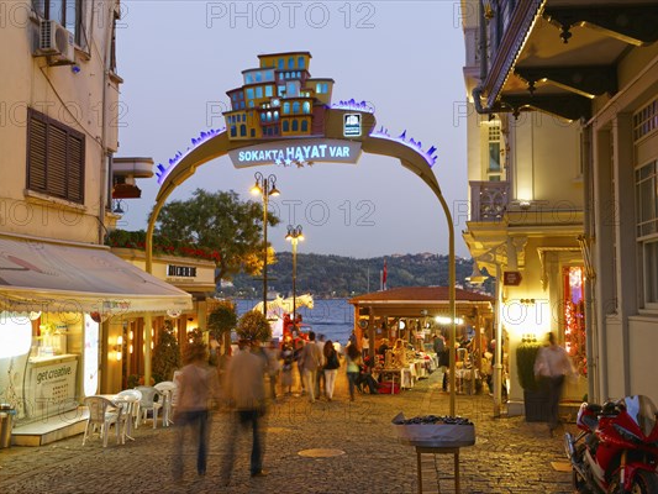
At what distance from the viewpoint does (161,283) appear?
16648 mm

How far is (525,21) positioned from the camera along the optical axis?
8216 millimetres

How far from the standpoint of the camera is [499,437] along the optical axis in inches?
571

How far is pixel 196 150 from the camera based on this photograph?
19.2m

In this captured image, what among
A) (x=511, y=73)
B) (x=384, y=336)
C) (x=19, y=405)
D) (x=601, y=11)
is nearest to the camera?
(x=601, y=11)

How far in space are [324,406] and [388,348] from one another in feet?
22.6

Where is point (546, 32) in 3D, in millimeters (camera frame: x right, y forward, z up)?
(2352, 8763, 2319)

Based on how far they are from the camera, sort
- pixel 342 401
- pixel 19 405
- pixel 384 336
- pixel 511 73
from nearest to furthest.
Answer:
1. pixel 511 73
2. pixel 19 405
3. pixel 342 401
4. pixel 384 336

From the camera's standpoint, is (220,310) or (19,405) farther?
(220,310)

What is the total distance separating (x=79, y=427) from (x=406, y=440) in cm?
881

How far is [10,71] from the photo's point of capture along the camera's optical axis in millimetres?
13394

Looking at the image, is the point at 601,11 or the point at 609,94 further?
the point at 609,94

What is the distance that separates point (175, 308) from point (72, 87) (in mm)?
4758

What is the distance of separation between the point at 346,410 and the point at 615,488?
11.5 meters

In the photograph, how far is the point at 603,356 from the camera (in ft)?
34.5

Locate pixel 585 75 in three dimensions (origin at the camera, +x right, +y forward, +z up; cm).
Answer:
(318, 1003, 212)

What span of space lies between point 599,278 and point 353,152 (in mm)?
8357

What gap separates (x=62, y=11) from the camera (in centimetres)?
1540

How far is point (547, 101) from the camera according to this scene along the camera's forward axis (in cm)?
1124

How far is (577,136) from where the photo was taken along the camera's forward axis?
16.6 meters

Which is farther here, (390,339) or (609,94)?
(390,339)

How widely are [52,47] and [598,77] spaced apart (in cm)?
910

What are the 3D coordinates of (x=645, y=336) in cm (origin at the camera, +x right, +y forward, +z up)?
(350, 897, -99)
